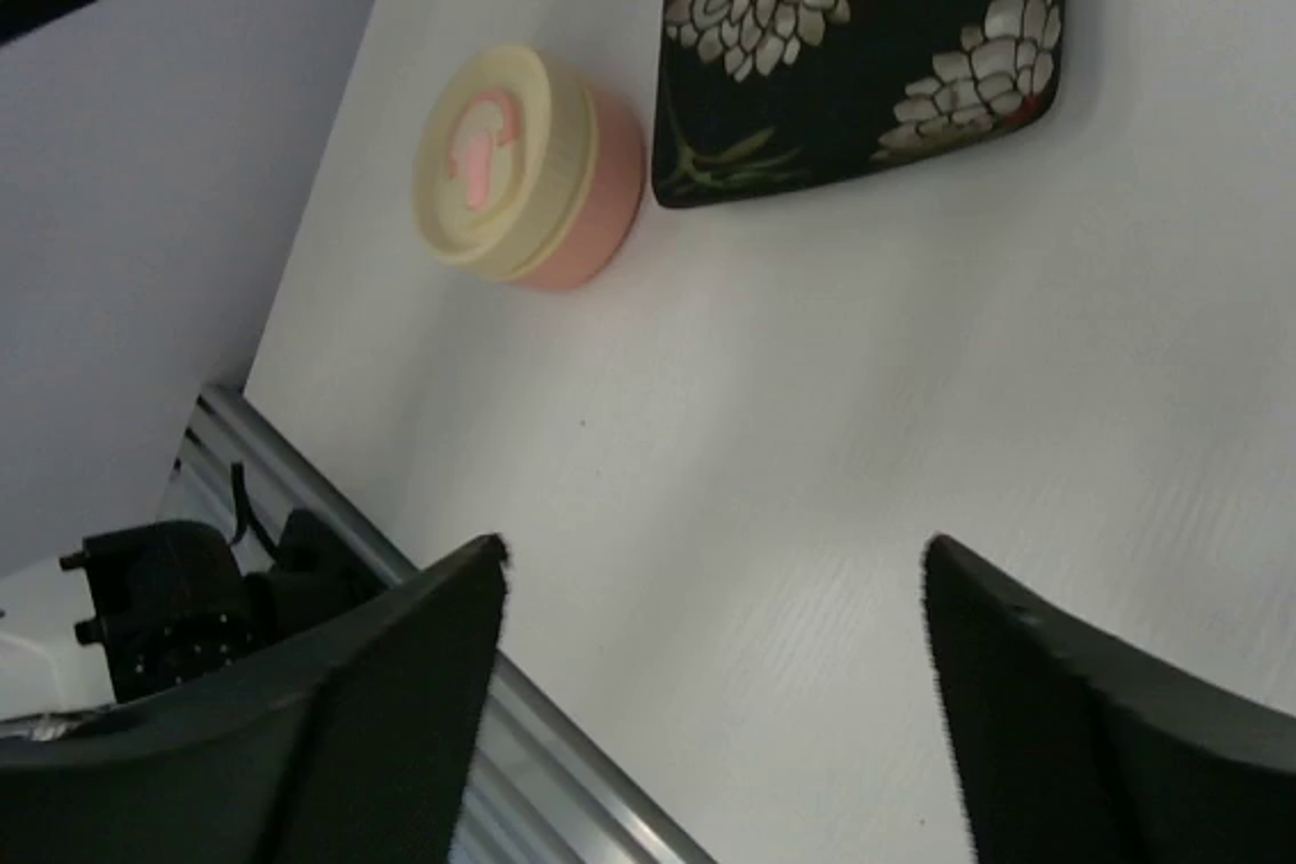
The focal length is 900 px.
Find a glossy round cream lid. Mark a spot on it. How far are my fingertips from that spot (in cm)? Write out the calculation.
Where the fingertips would meet: pixel (708, 549), depth ≈ 14.9 cm
Glossy round cream lid: pixel (499, 174), depth ≈ 43.0 cm
Ahead = object depth - fingertip depth = 43.0 - 14.9 = 28.1 cm
Right of the fingertips ≈ -10.8 cm
Down from the fingertips ≈ -14.2 cm
Total distance = √(ahead² + right² + down²) = √(28.1² + (-10.8)² + (-14.2)²) = 33.3 cm
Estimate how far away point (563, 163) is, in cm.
42.2
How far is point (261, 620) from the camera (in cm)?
49.3
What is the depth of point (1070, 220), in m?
0.328
